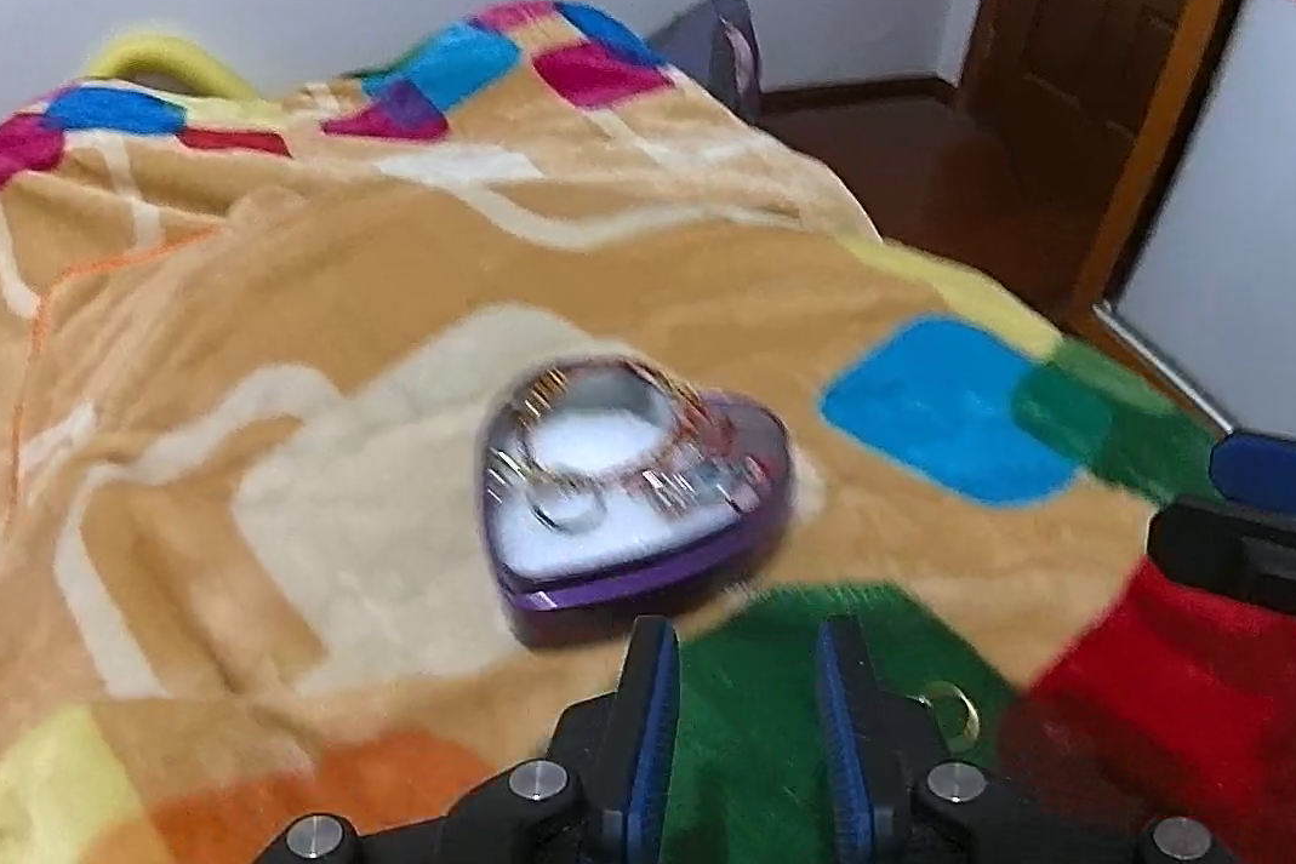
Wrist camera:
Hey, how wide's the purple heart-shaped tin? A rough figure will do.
about 9 centimeters
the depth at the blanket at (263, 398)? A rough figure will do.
about 25 centimeters
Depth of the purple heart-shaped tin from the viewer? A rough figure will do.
about 22 centimeters
